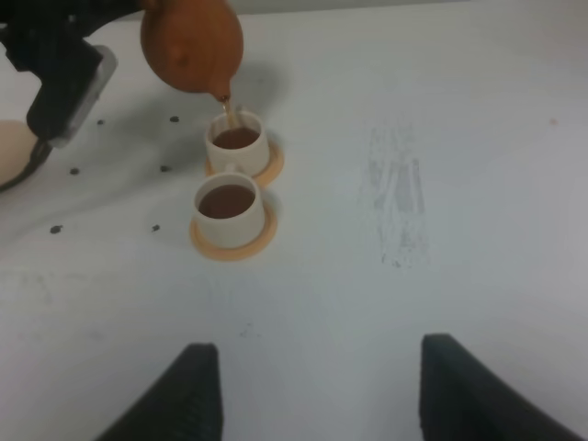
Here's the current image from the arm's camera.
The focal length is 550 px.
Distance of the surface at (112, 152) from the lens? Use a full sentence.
Seen from the camera, the surface at (112, 152) lies at a depth of 549 mm.
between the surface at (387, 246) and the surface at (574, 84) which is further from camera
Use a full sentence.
Of the surface at (387, 246) and the surface at (574, 84), the more remote from the camera is the surface at (574, 84).
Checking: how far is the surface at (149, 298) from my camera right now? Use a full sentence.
From the lens, the surface at (149, 298) is about 432 mm away.
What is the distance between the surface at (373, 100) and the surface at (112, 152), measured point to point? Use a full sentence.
In the real scene, the surface at (373, 100) and the surface at (112, 152) are separated by 266 mm, point to point.
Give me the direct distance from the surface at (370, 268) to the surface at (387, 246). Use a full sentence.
The distance from the surface at (370, 268) to the surface at (387, 246) is 26 mm.
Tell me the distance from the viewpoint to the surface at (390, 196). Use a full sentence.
Relative to the camera, the surface at (390, 196) sits at a depth of 478 mm.
